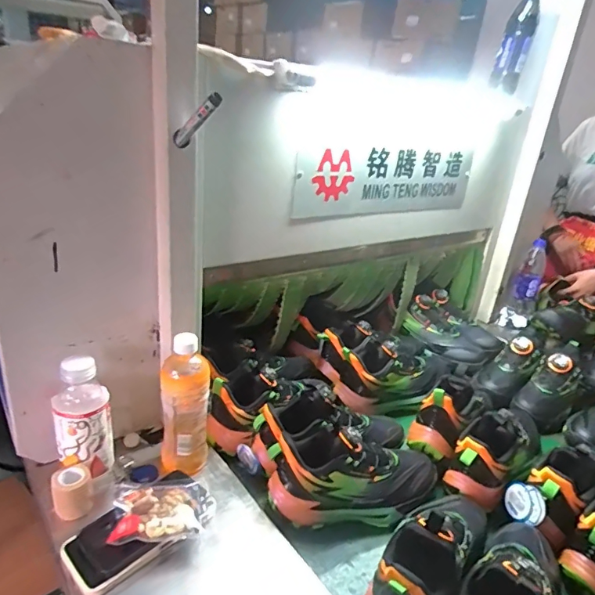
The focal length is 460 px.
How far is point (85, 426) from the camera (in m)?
0.57
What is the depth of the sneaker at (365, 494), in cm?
65.4
